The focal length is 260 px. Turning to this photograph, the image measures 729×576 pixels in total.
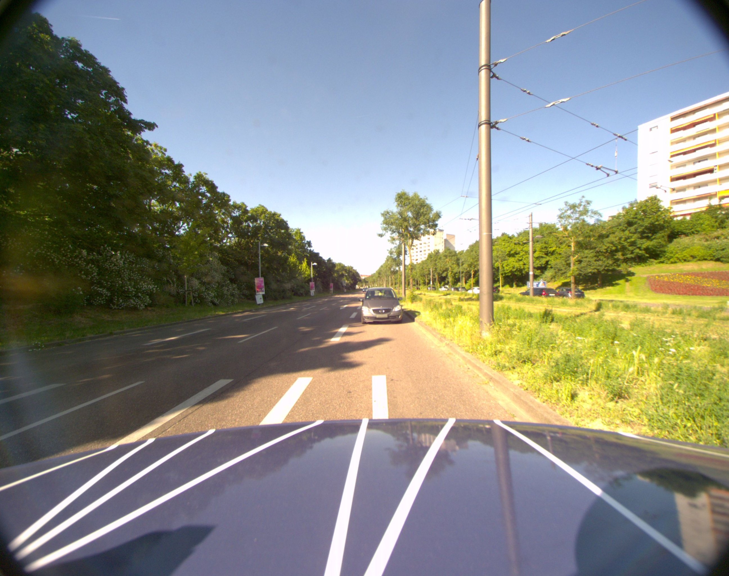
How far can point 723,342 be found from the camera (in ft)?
17.8

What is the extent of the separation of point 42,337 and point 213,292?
1125cm

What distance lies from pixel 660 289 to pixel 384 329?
37.5 metres

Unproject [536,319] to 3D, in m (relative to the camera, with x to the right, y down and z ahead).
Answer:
(6.46, 1.06, 9.71)

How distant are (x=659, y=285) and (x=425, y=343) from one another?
1577 inches

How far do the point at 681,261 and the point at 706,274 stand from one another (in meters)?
5.12

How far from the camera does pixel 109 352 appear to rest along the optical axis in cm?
767

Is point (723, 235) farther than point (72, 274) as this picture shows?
Yes

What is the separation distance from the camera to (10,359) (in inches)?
287

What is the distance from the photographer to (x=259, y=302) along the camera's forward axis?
979 inches

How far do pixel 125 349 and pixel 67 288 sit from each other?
838 cm

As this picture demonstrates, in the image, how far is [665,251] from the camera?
114 feet

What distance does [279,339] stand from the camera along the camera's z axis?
894 cm

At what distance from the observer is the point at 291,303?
30878 millimetres

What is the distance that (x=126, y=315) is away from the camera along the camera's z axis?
1427cm

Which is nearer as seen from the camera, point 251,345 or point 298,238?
point 251,345

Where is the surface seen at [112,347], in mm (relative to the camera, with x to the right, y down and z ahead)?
(-8358, 1874, 8461)

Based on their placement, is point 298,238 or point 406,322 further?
point 298,238

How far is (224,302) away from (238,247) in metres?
10.4

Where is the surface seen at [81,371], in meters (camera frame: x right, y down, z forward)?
(-6.52, 1.84, 5.87)

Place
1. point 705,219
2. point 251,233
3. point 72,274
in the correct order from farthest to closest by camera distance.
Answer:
point 705,219
point 251,233
point 72,274

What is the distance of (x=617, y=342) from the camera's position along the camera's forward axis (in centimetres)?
529

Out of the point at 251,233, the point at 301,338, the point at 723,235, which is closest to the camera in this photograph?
the point at 301,338
